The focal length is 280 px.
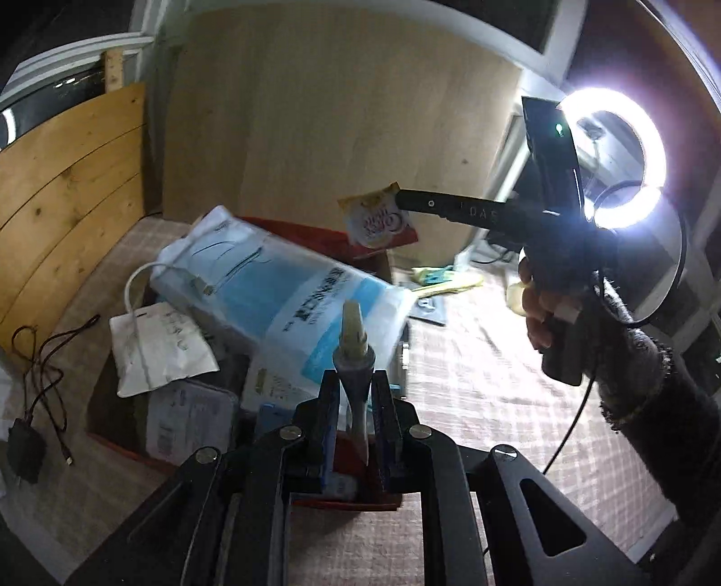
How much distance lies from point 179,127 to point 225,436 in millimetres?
465

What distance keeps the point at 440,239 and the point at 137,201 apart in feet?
1.84

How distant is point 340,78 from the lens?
294 mm

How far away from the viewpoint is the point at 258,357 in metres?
0.19

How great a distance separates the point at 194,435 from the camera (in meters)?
0.15

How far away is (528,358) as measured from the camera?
400mm

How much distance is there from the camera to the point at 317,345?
0.618 feet

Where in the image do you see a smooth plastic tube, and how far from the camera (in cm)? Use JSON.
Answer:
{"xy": [353, 356], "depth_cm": 11.1}

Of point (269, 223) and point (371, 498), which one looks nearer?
point (371, 498)

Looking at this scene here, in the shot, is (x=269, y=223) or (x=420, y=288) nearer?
(x=269, y=223)

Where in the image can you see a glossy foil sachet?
(377, 222)

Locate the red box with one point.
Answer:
(112, 444)

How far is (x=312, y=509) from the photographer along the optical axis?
20.0 centimetres

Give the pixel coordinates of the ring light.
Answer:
(619, 158)

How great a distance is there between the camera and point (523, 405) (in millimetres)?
332

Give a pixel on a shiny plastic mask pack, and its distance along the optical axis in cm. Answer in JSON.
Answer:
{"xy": [279, 289], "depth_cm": 21.5}

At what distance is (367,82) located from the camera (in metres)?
0.30

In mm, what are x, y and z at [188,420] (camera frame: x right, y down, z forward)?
(-113, 78, 148)

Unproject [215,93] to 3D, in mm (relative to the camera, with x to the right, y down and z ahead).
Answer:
(-220, -325, 294)

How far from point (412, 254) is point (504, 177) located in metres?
0.24

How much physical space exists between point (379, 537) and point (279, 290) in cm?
24.5

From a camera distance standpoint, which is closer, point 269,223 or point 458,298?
point 269,223
